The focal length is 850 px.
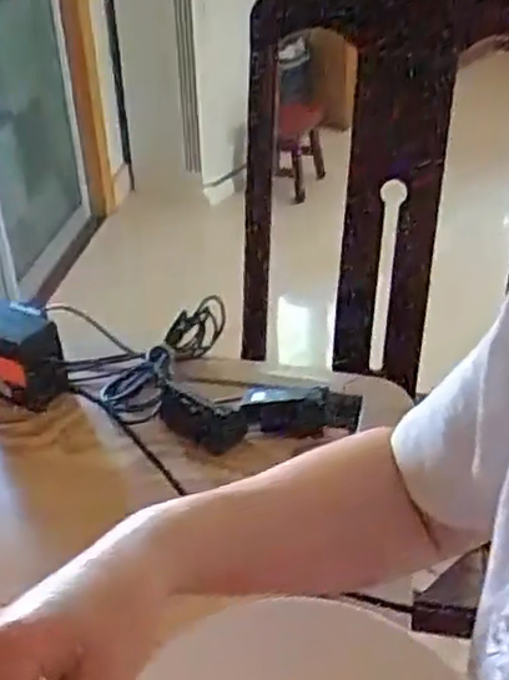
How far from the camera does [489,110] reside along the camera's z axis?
1.164 meters

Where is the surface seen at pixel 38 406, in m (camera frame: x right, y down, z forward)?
(-0.184, 0.056, 0.717)

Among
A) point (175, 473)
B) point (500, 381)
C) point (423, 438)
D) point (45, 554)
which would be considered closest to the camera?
point (500, 381)

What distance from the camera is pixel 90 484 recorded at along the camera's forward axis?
659 mm

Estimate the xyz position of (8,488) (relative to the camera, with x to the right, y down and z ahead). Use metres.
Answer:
(-0.196, 0.118, 0.666)

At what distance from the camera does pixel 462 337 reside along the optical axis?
1308 mm

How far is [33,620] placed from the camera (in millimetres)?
334

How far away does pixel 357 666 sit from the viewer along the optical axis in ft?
1.323

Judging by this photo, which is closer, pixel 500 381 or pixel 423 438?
pixel 500 381

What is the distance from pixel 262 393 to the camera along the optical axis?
27.54 inches

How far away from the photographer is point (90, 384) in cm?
74.9

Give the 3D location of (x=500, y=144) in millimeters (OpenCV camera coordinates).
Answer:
(337, -266, 1188)

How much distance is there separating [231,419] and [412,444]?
0.843 feet

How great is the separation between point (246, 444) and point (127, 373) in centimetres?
13.2

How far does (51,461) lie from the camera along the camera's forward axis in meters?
0.674

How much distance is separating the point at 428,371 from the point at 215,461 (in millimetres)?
699

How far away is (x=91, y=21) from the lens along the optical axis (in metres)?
2.328

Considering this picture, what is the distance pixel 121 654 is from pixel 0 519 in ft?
1.060

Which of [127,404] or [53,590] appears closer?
[53,590]

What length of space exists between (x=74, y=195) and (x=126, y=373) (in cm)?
206.3

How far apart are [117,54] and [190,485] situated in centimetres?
202.4

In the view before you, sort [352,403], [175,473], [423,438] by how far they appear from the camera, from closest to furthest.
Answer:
[423,438] → [175,473] → [352,403]
